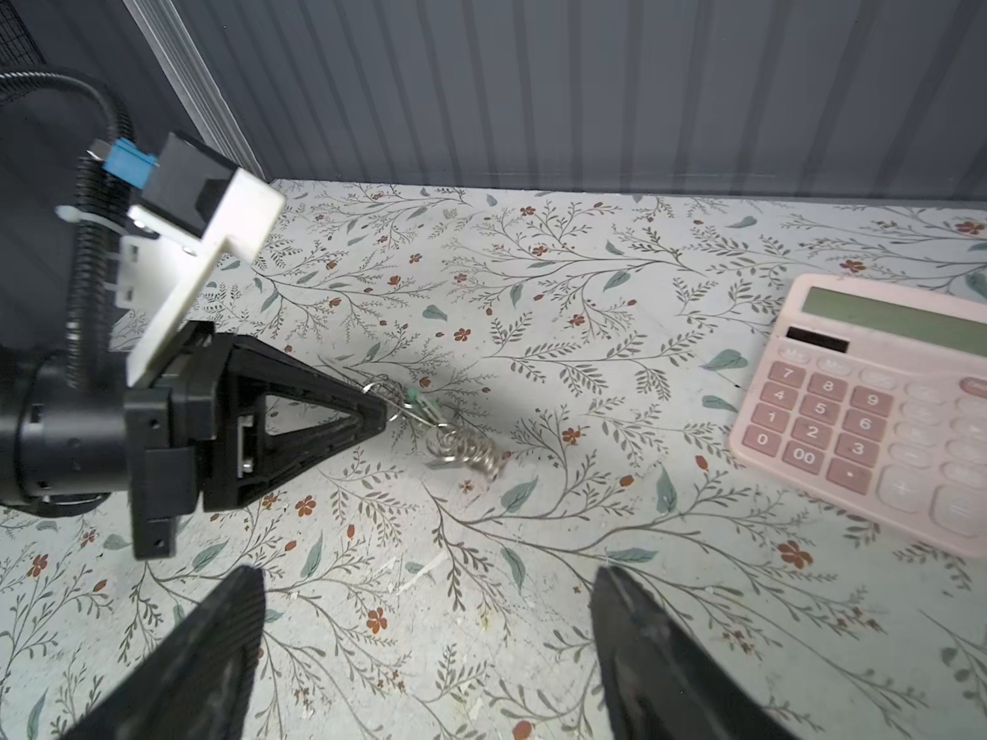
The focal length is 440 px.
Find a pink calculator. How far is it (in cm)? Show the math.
Location: (879, 415)
Edges: (855, 513), (922, 291)
Span in pixels = sqrt((922 - 855)**2 + (513 - 291)**2) = 232 px
Real span ~ 14.8 cm
Distance from the camera = focal length * real span / span in pixels = 440 * 14.8 / 232 = 28.1 cm
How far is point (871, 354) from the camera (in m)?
0.285
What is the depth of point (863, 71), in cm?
36.8
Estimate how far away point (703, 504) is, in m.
0.279
